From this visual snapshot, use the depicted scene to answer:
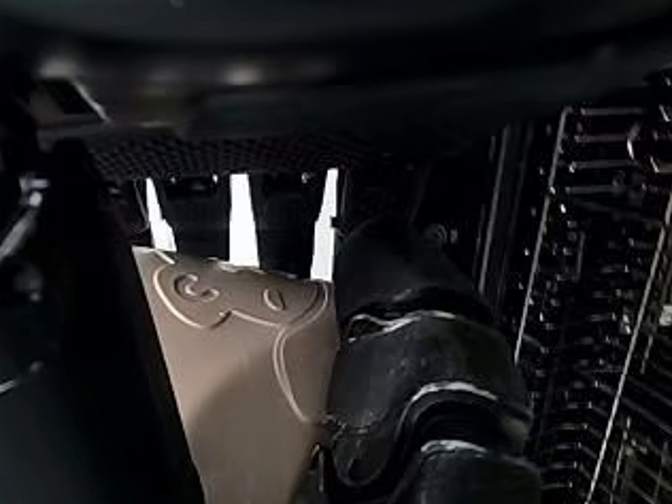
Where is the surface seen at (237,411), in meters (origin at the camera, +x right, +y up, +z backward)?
(-0.011, -0.019, -0.075)

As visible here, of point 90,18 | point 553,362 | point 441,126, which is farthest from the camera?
point 553,362

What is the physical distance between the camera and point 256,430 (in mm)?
74

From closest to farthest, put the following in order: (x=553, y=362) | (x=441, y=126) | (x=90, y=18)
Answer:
(x=90, y=18)
(x=441, y=126)
(x=553, y=362)

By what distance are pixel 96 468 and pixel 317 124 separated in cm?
4.2

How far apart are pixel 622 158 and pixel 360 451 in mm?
468

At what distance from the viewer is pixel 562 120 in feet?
1.535

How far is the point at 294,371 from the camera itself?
0.261 feet

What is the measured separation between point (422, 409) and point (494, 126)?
0.101 feet

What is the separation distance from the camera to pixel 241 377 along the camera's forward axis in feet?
0.253

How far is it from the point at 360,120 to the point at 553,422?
20.65 inches

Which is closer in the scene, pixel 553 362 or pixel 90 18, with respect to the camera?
pixel 90 18

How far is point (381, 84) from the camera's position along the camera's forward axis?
0.061 m

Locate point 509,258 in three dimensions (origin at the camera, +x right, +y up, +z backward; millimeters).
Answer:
(116, -7, -484)

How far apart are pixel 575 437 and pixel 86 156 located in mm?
554

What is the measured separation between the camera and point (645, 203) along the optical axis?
1.677 feet

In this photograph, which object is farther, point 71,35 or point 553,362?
point 553,362

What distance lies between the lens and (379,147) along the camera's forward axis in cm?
7.8

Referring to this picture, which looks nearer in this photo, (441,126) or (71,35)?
(71,35)

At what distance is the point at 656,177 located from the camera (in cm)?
50.7

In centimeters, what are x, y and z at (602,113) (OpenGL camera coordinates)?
(16.6, 8.5, -47.8)

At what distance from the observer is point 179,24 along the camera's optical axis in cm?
5.3
